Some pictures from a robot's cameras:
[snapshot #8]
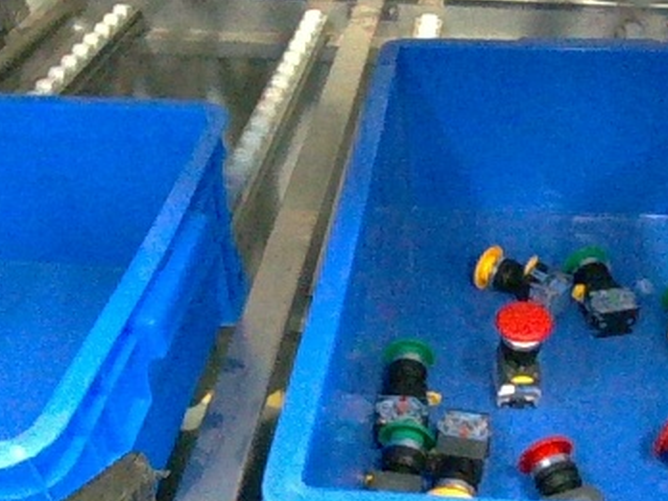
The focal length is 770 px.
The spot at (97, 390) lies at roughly 379 mm from the camera.
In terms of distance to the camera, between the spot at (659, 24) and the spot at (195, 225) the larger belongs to the spot at (659, 24).
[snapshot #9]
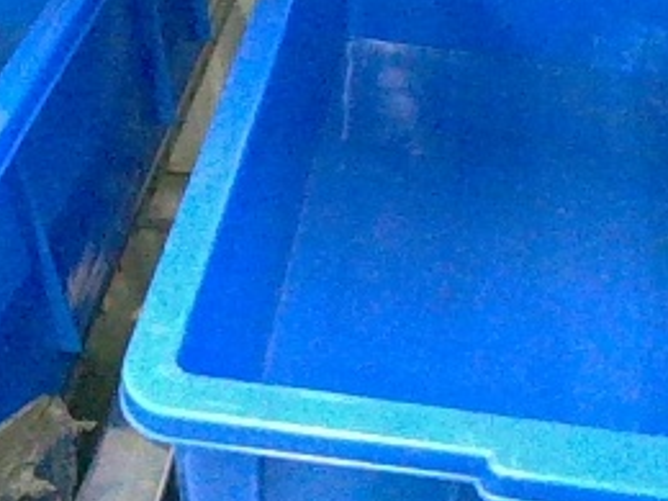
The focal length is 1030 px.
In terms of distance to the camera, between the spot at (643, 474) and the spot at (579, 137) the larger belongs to the spot at (579, 137).
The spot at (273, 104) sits 473 mm from the camera.
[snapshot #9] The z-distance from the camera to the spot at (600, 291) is 589 mm.
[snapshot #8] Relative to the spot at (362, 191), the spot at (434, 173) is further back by 239 mm.
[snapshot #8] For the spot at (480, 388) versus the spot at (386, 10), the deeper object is the spot at (386, 10).
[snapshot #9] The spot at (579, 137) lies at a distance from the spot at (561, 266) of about 129 mm.
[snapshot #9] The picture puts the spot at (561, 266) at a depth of 605 mm.
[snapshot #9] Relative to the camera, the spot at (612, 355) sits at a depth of 555 mm.
